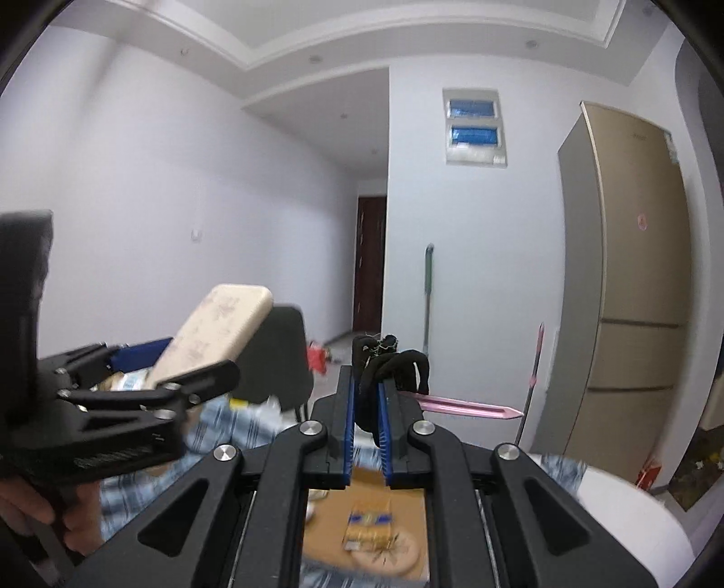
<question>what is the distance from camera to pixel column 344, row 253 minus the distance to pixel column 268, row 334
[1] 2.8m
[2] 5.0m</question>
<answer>[1]</answer>
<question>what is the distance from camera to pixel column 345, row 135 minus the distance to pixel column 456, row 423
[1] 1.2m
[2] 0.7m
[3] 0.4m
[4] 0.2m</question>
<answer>[1]</answer>
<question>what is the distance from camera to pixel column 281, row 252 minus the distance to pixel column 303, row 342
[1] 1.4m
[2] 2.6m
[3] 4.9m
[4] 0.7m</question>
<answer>[1]</answer>
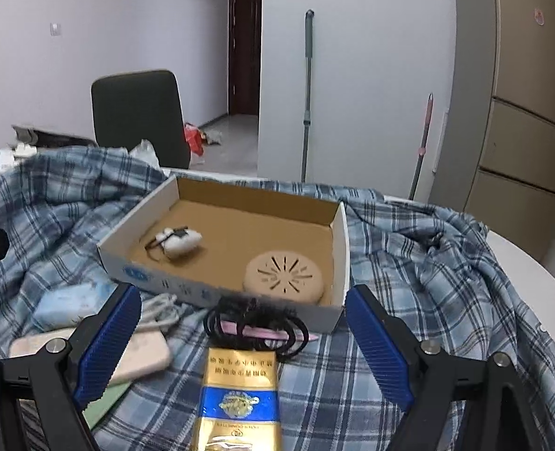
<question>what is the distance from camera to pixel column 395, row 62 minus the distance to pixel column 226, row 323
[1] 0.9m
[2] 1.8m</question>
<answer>[1]</answer>
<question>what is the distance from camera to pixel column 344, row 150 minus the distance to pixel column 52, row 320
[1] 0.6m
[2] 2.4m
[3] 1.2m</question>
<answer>[3]</answer>
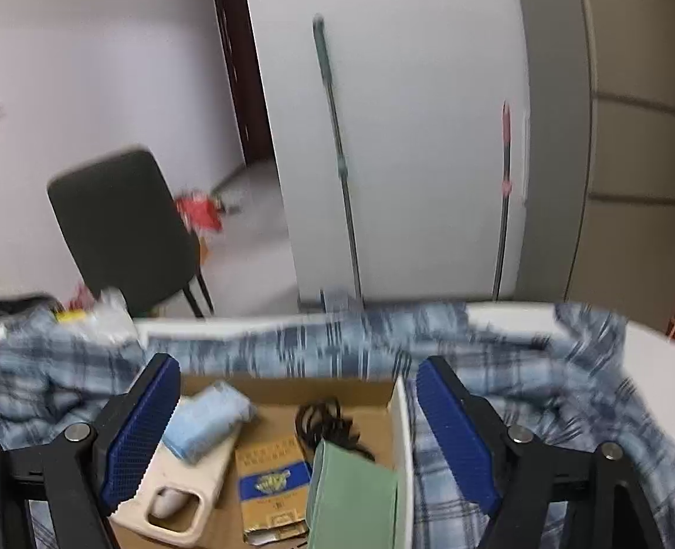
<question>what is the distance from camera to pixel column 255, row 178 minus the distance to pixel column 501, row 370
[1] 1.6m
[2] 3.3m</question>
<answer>[2]</answer>
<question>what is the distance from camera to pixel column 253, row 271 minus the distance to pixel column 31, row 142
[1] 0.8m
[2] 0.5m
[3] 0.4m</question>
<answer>[1]</answer>
